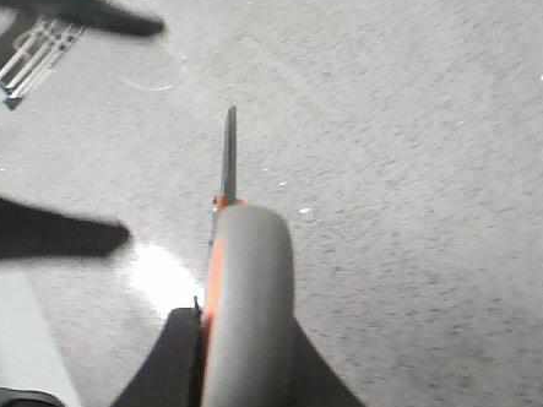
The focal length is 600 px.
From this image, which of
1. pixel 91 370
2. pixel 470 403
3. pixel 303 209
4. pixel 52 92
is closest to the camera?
pixel 470 403

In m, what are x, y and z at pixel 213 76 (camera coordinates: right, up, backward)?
(-0.072, 0.160, -0.747)

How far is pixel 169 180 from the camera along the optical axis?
0.67 meters

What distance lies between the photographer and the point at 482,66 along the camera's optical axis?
498 mm

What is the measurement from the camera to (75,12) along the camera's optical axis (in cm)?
14.4

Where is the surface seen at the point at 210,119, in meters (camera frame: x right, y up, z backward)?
(-0.072, 0.098, -0.696)

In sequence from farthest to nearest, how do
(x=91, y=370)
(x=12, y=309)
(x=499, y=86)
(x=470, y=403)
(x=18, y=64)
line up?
(x=18, y=64) → (x=12, y=309) → (x=91, y=370) → (x=499, y=86) → (x=470, y=403)

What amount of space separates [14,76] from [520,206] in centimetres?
115.6

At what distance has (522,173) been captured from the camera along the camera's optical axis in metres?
0.42

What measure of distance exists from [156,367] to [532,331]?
0.32 m

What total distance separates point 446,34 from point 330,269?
240 mm

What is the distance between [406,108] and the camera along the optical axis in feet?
1.70

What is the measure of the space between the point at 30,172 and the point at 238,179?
46.9cm

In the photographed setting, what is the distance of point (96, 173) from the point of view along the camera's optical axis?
2.579 ft

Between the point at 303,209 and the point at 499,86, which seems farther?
the point at 303,209

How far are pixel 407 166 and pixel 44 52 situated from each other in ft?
3.30

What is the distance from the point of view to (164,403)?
7.9 centimetres

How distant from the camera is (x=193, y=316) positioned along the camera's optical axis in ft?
0.35

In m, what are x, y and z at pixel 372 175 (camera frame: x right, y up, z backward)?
(0.082, 0.023, -0.497)

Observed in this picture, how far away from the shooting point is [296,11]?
2.354 ft

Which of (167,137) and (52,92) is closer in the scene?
(167,137)

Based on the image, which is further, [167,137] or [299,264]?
[167,137]

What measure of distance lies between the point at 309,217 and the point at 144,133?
343 millimetres
